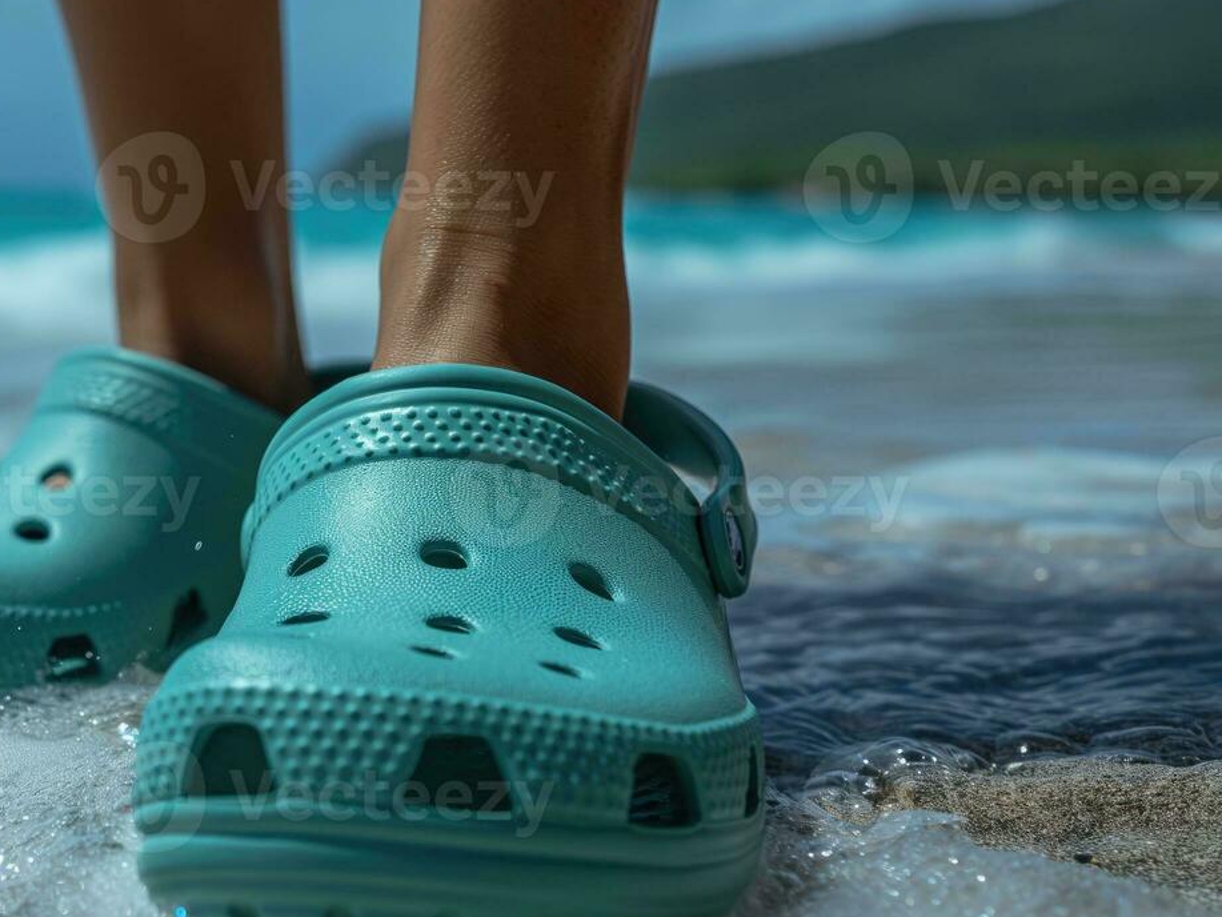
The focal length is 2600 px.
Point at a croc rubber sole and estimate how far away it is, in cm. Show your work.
Pixel: (447, 879)
Opposite edges: (141, 867), (746, 884)
Apparent size = sqrt((746 - 141)^2 + (884 - 867)^2) = 605 px
Real size ≈ 10.1 cm
Depth = focal length * real size / apparent size = 2600 * 10.1 / 605 = 43.4 cm
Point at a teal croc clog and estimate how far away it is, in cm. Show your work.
Pixel: (471, 677)
Opposite edges: (164, 907), (741, 471)
Apparent size = sqrt((741 - 164)^2 + (907 - 471)^2) = 723 px
Real size ≈ 12.6 cm
Depth = focal length * real size / apparent size = 2600 * 12.6 / 723 = 45.3 cm
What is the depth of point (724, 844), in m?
0.454
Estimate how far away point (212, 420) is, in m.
0.628
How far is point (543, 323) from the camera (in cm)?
53.0
